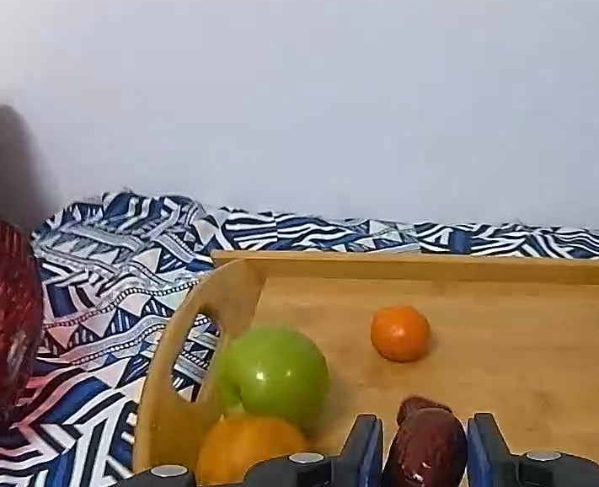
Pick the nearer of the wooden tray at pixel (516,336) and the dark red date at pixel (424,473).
The dark red date
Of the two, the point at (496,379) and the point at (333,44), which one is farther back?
The point at (333,44)
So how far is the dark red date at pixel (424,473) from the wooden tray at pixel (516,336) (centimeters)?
27.3 centimetres
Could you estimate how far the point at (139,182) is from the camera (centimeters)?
66.9 centimetres
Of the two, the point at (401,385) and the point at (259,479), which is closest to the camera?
The point at (259,479)
